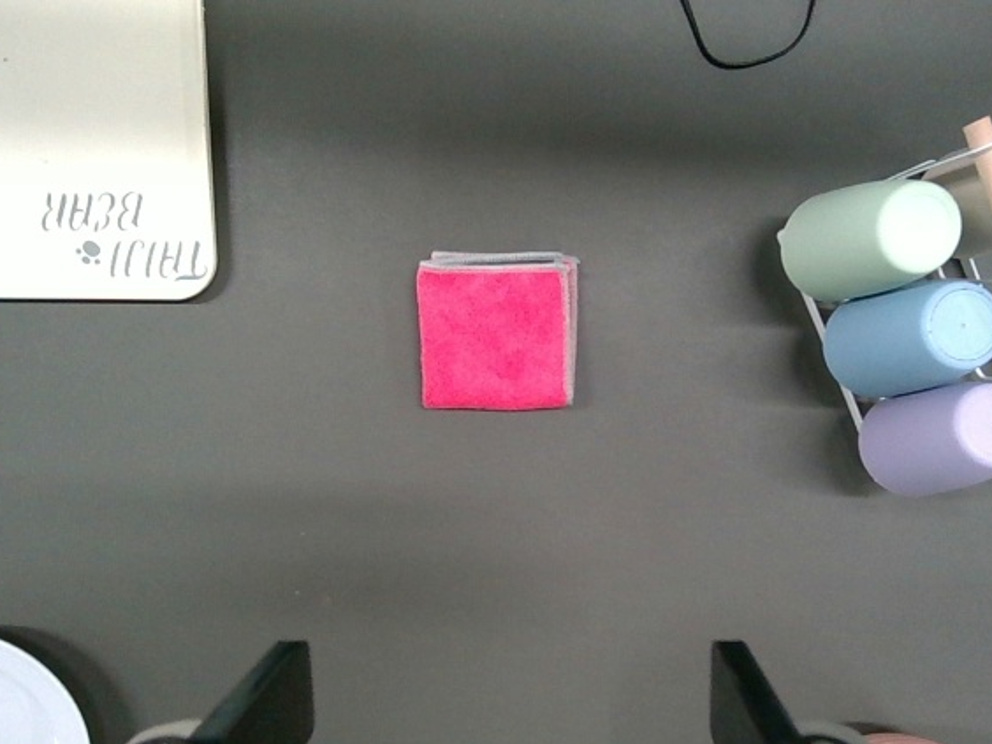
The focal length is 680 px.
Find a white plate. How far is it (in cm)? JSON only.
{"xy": [29, 716], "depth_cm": 58.3}
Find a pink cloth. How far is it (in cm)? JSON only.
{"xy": [496, 315], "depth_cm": 53.1}
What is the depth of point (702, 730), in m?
0.595
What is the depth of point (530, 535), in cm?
57.2
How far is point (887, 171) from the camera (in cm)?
53.0
